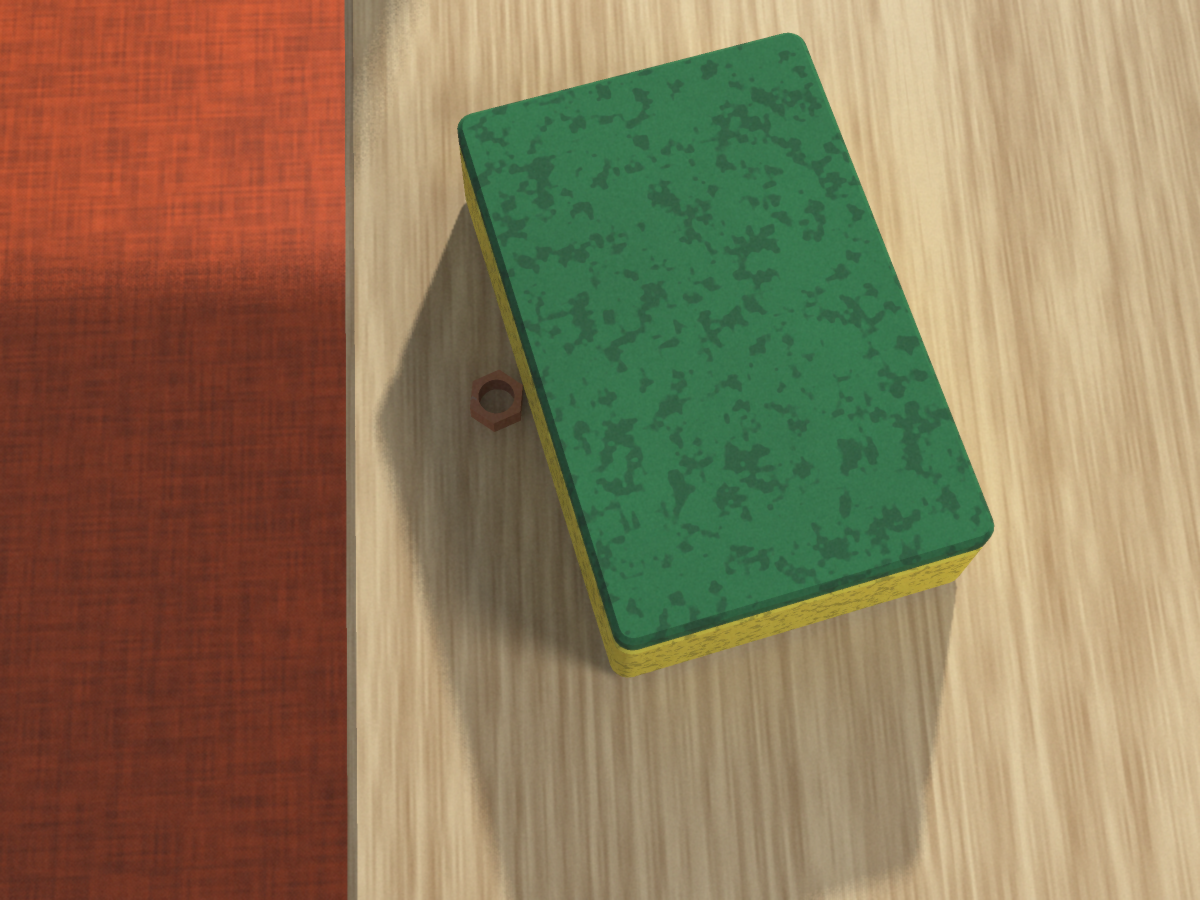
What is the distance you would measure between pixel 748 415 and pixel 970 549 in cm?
4.5

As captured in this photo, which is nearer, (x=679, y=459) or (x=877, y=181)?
(x=679, y=459)

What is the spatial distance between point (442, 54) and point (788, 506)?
129mm

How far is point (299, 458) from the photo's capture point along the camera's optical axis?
1.07 meters

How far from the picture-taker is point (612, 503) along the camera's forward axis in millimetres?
301

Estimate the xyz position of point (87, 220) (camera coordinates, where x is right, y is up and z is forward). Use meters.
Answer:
(-0.328, 0.147, 1.117)

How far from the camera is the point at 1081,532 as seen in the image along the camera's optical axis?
1.089ft

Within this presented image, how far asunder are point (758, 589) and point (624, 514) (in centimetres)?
2.6

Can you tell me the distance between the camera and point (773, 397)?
308 millimetres

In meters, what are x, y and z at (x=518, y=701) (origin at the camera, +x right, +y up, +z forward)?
(-0.015, -0.046, 0.319)

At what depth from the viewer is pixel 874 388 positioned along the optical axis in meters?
0.31

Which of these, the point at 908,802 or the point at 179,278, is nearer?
the point at 908,802

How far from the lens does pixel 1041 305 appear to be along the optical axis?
347 mm

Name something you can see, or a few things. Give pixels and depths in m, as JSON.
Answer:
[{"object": "sponge", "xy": [717, 354], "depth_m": 0.311}]

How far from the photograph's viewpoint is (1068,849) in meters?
0.31

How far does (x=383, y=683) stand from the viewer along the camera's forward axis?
0.32m

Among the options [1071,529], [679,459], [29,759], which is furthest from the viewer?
[29,759]

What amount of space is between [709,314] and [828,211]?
0.03 metres
